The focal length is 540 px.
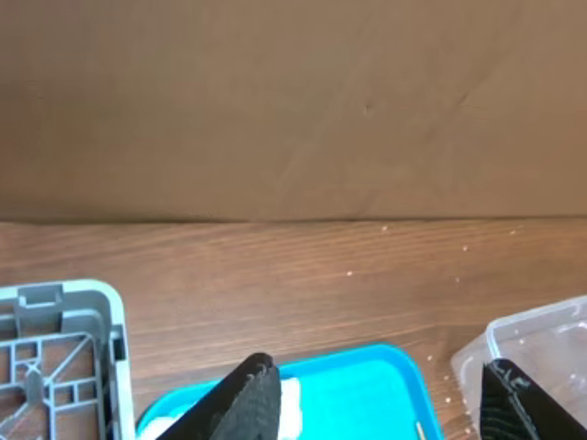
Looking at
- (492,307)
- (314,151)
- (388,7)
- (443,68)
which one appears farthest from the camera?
(492,307)

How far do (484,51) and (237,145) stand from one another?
9.37 inches

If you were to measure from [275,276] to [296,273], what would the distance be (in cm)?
2.6

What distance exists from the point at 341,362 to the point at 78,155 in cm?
33.3

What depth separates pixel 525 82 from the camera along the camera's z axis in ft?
1.60

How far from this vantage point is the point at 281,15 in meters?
0.37

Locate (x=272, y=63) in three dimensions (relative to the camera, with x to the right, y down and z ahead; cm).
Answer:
(-1.6, -12.1, 41.4)

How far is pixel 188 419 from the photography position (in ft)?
0.24

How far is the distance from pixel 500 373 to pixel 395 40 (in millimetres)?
369

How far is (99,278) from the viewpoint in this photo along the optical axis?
0.57 metres

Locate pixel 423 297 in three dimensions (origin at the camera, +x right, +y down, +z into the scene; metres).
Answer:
(0.169, 0.102, 0.684)

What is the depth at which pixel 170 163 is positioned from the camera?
1.703ft

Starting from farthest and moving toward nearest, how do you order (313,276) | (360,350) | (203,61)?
(313,276) > (360,350) > (203,61)

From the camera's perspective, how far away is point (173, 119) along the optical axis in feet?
1.50

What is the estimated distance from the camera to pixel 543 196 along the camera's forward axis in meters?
0.76

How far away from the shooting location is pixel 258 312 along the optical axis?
1.987ft

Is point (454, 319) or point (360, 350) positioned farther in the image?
point (454, 319)

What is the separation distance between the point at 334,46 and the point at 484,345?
0.37 metres

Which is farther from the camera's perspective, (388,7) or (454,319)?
(454,319)

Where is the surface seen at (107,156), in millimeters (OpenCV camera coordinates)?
(-159, -56, 494)

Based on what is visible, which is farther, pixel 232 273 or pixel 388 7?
pixel 232 273

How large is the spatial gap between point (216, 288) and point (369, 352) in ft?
0.60

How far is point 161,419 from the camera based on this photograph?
0.51 metres
